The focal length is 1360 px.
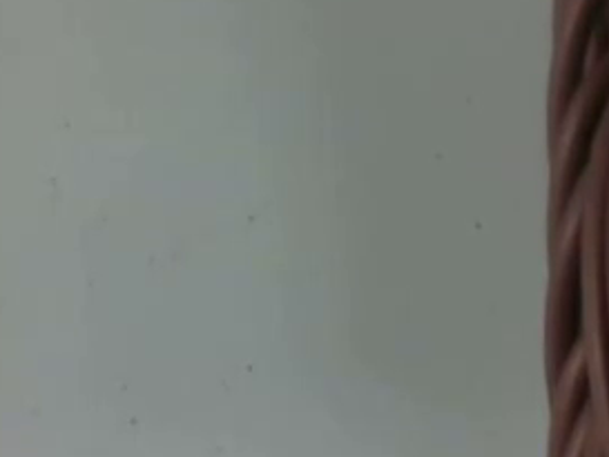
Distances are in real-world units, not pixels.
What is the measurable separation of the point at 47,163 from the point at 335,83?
0.063m

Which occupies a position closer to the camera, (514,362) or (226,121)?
(226,121)

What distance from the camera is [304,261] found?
27.9 centimetres

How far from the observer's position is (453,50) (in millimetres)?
293

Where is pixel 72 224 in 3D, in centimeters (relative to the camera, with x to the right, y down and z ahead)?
(-4.4, -0.1, 25.5)

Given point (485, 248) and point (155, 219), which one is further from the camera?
point (485, 248)

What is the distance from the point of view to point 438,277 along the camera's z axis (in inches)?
11.61

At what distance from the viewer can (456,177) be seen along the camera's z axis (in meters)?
0.295

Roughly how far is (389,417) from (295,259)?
0.136ft

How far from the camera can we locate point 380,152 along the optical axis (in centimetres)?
28.6

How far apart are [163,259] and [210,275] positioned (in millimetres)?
11

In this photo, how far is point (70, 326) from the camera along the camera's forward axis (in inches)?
10.08

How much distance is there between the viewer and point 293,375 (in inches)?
11.00

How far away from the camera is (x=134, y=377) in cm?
26.3

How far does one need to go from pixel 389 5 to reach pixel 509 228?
5.6 cm

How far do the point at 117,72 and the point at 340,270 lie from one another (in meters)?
0.063

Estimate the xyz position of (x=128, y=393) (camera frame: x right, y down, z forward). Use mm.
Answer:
(-34, 32, 262)

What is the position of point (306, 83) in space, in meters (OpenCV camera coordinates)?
(0.000, -0.029, 0.277)

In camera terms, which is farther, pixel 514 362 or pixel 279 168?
pixel 514 362

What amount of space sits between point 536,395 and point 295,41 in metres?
0.098

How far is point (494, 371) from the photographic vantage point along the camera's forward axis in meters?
0.303
